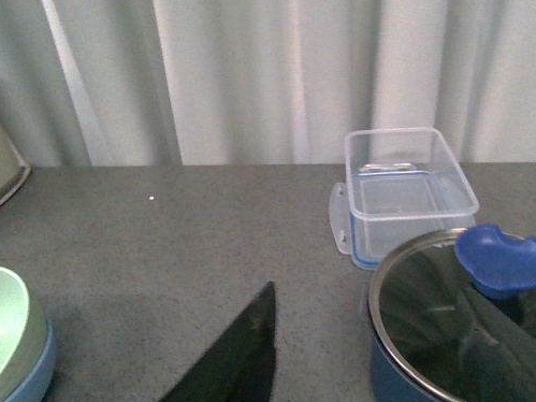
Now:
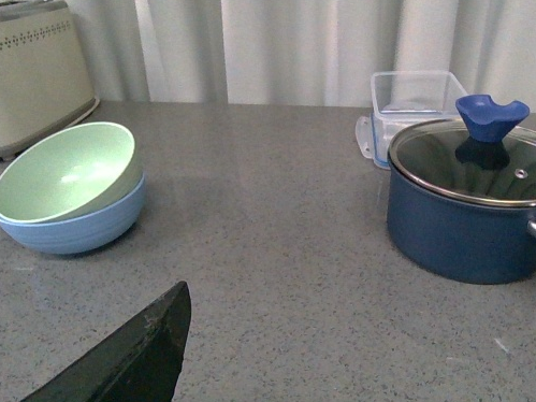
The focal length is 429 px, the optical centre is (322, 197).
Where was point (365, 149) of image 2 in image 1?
[342, 240]
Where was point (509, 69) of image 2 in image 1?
[503, 117]
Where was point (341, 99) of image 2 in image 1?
[312, 153]
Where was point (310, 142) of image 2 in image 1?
[277, 225]
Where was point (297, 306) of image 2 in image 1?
out of view
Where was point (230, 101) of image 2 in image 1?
[184, 162]
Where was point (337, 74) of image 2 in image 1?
[306, 129]
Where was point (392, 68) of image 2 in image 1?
[369, 119]
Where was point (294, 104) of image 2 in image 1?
[259, 162]
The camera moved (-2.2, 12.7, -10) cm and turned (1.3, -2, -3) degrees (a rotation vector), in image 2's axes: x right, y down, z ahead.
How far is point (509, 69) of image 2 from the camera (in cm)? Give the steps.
In image 1: (503, 117)
Lens distortion: small
Corrected for the turn = (503, 117) rotated by (-1.3, 2, 3) degrees = (524, 136)
Parallax in y = 136 - 69 = 67 px
Pixels from centre = 136 - 197 = -61 px
Depth = (focal length * move down - pixels from centre * move ahead) / parallax = (429 * 12.7 - (-61) * (-10)) / 67 = (5448.3 - 610) / 67 = 4838.3 / 67 = 72.2 cm
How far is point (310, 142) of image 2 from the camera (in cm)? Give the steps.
In image 1: (277, 225)
Lens distortion: small
Corrected for the turn = (277, 225) rotated by (-1.3, 2, 3) degrees = (290, 233)
Parallax in y = 233 - 142 = 91 px
Pixels from centre = 233 - 197 = 36 px
Depth = (focal length * move down - pixels from centre * move ahead) / parallax = (429 * 12.7 - 36 * (-10)) / 91 = (5448.3 - (-360)) / 91 = 5808.3 / 91 = 63.8 cm
